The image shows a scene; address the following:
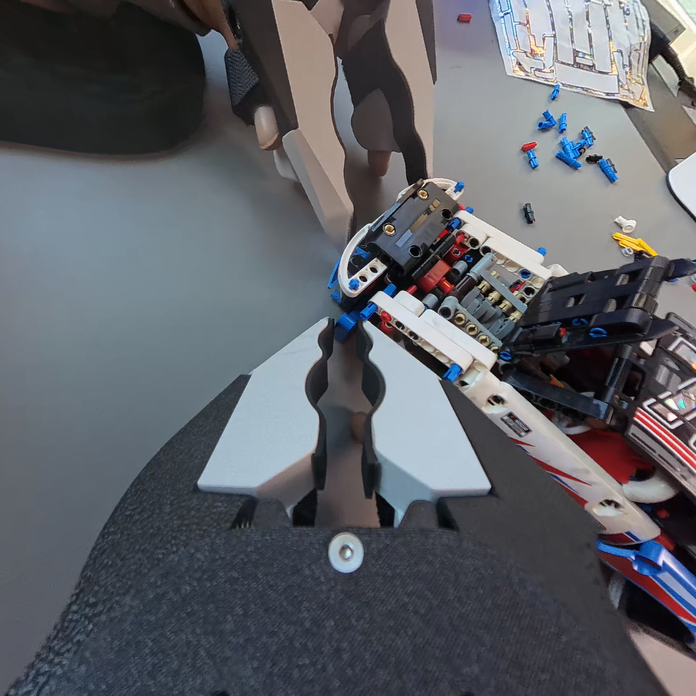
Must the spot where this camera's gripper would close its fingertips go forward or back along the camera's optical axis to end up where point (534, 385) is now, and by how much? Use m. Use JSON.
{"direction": "back", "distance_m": 0.029}

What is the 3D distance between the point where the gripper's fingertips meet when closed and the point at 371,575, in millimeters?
117

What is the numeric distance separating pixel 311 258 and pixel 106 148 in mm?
127

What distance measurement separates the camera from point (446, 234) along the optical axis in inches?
6.33

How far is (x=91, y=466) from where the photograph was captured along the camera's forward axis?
12.3cm

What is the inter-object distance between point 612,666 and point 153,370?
166 mm

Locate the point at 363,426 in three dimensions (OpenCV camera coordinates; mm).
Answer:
(8, 41, 154)

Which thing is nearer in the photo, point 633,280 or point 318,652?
point 318,652

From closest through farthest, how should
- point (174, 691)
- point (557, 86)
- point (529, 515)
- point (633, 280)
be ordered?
point (174, 691)
point (529, 515)
point (633, 280)
point (557, 86)

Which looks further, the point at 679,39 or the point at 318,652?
the point at 679,39

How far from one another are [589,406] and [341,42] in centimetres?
20.9

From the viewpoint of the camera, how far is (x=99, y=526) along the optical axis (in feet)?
0.385

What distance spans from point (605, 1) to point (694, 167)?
0.213 meters

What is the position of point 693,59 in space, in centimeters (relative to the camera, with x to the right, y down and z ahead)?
(263.8, -220.1, 223.1)

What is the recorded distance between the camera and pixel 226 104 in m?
0.196

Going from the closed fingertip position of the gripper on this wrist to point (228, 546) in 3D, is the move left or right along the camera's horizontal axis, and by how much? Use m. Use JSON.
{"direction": "left", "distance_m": 0.021}

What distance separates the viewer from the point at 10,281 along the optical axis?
0.136 meters

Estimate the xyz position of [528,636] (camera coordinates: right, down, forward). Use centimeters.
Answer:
(2.5, 4.1, 4.1)

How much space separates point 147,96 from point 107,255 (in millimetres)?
94

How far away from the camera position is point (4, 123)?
0.147 m

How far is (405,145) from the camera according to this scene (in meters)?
0.169

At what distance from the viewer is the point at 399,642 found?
4.0cm

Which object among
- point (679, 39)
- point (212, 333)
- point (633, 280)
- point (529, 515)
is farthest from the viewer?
point (679, 39)

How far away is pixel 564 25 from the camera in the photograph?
31.2 cm

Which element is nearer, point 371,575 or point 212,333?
point 371,575

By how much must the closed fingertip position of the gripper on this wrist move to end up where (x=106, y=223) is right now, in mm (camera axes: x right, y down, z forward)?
(-128, -52, 2)

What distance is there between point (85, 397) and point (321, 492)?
0.376ft
